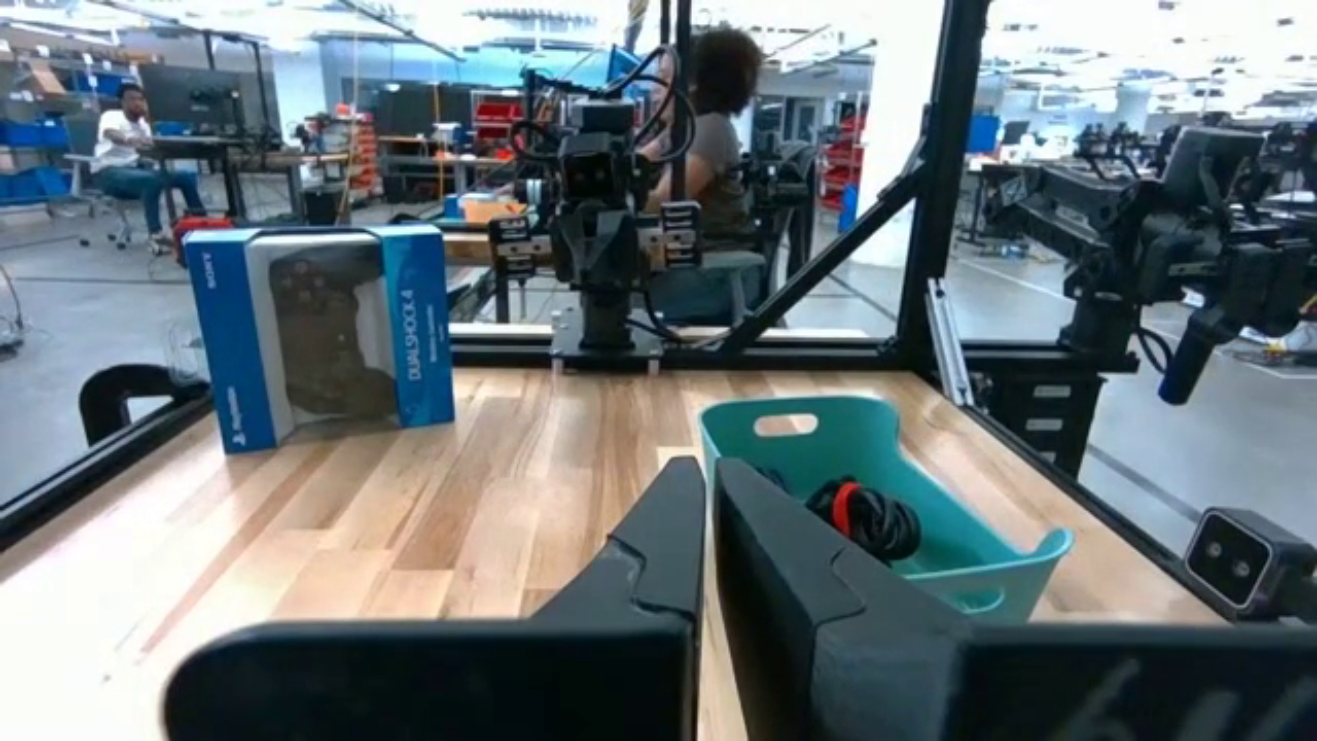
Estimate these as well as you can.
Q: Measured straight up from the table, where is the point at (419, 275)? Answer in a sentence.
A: It's 129 millimeters up.
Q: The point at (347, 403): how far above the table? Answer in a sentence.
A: It's 20 millimeters up.
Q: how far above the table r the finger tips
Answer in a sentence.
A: The tips are 197 millimeters up.
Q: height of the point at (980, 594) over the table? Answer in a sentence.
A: It's 67 millimeters up.
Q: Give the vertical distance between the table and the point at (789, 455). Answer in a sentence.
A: Its height is 40 millimeters.
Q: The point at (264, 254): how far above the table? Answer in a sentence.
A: It's 150 millimeters up.
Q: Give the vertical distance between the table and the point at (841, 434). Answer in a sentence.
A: It's 55 millimeters up.
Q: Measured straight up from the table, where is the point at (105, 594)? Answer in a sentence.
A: Its height is 0 millimeters.
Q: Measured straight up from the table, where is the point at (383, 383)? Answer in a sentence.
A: It's 35 millimeters up.
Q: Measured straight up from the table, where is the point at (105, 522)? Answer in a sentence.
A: It's 0 millimeters up.
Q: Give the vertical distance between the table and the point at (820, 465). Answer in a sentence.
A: Its height is 32 millimeters.
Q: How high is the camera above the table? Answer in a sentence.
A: The camera is at 254 millimeters.
